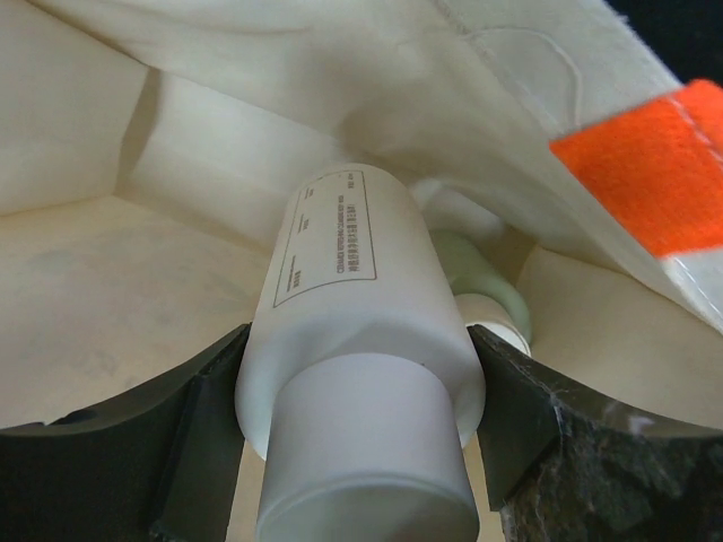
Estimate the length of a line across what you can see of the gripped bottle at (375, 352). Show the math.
Real span ≈ 5.9 cm
Opposite edges: (245, 352), (475, 352)
Apparent span = 475 − 245 = 230 px
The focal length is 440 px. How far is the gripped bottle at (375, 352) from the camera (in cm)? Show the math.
Distance = focal length × real span / apparent span = 440 × 5.9 / 230 = 11.3 cm
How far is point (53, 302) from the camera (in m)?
0.210
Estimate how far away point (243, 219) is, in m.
0.340
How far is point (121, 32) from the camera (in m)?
0.234
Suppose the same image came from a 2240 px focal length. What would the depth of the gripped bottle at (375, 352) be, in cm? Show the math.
Distance = focal length × real span / apparent span = 2240 × 5.9 / 230 = 57.5 cm
